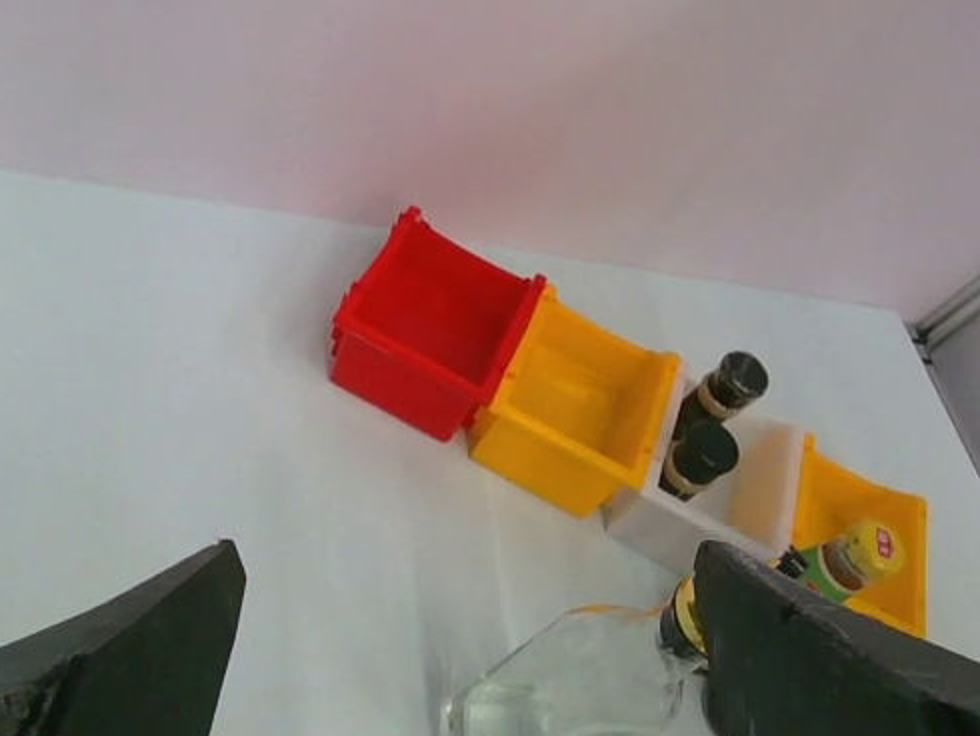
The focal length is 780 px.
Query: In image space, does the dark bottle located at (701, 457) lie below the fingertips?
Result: No.
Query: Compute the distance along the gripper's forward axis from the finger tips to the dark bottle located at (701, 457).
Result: That'd be 10.6 inches.
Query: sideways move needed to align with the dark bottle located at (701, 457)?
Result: About 6.3 inches to the right, I think.
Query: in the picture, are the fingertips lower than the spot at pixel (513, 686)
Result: No.
